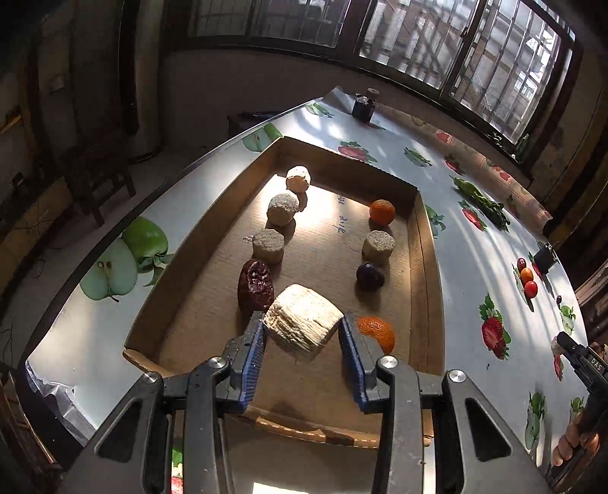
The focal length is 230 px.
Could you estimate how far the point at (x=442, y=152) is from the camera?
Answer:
About 54.8 cm
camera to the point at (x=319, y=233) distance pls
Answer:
About 23.3 cm
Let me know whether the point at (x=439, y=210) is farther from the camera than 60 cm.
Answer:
No
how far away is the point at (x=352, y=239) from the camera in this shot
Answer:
About 23.8 cm
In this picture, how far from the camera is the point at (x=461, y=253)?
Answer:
About 28.3 cm
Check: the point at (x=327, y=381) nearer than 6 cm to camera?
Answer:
No
